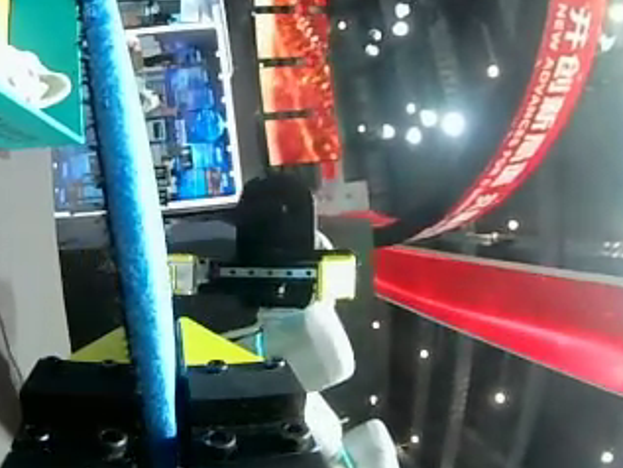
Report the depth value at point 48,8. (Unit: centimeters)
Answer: 52.4
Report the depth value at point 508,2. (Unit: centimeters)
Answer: 414.0
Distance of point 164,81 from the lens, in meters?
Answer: 5.967
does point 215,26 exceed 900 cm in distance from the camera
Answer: No
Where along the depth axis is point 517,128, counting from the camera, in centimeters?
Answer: 396.8
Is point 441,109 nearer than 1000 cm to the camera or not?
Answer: Yes
